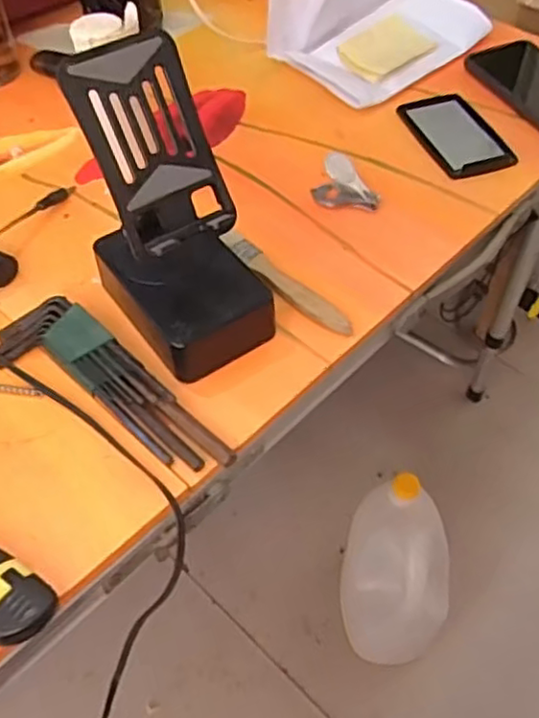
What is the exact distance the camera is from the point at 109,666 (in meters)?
0.81

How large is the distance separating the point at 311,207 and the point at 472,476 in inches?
24.71

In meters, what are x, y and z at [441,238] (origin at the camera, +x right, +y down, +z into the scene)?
(0.130, -0.091, 0.505)

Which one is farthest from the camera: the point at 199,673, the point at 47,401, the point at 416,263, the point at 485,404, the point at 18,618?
the point at 485,404

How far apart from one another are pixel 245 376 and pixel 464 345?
68.6 centimetres

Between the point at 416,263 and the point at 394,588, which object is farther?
the point at 394,588

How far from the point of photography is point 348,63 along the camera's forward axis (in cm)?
64.3

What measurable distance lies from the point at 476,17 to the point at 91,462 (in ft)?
1.87

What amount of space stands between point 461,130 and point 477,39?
0.13 meters

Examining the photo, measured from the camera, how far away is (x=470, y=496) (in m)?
1.00

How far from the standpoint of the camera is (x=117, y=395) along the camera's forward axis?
0.42 meters

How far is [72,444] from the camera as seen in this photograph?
0.41 meters

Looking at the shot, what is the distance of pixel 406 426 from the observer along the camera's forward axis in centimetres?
106.1

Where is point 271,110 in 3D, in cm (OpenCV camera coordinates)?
(0.2, -22.8, 61.8)

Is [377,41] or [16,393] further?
[377,41]

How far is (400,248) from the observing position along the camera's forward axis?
0.51m

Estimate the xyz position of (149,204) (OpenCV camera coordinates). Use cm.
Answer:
(-6.9, -8.8, 38.6)

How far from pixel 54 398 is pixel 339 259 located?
0.23m

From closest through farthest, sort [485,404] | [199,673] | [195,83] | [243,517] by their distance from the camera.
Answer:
[195,83] < [199,673] < [243,517] < [485,404]

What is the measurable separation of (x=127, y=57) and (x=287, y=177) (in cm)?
21.8

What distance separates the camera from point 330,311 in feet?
1.51

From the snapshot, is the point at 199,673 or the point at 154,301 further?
the point at 199,673

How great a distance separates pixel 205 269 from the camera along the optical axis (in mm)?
443
